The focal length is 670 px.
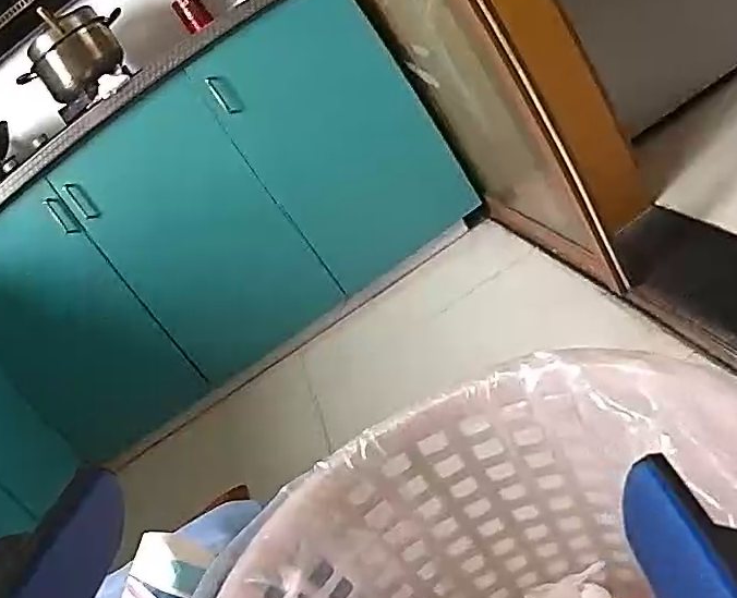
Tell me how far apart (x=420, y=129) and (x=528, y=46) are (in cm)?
49.8

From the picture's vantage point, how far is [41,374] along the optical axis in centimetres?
157.7

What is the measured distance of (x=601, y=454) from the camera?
334 millimetres

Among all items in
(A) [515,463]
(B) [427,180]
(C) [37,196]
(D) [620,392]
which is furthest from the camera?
(B) [427,180]

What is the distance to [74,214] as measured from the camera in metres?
1.477

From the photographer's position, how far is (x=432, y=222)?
168.0 centimetres

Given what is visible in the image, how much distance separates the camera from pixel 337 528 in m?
0.357

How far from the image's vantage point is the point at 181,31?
1.828 metres

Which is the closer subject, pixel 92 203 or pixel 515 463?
pixel 515 463

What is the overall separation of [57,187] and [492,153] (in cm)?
100.1

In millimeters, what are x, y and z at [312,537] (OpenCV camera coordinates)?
(-31, 130, 348)

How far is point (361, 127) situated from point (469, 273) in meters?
0.430

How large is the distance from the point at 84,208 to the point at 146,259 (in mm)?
197

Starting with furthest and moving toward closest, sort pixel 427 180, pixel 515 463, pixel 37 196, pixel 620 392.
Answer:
pixel 427 180 > pixel 37 196 > pixel 515 463 > pixel 620 392

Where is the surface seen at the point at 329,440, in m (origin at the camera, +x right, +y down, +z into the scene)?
(-0.077, 0.282, 1.315)

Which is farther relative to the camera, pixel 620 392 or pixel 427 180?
pixel 427 180

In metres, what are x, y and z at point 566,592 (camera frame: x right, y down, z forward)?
(0.115, 0.173, 0.356)

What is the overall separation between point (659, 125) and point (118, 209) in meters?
1.372

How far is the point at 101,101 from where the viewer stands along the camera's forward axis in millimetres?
1399

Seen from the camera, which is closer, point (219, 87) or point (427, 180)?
point (219, 87)

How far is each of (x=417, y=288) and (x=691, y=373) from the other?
4.463 ft

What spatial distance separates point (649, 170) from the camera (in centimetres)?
144.4

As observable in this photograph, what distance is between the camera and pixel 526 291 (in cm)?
135.5
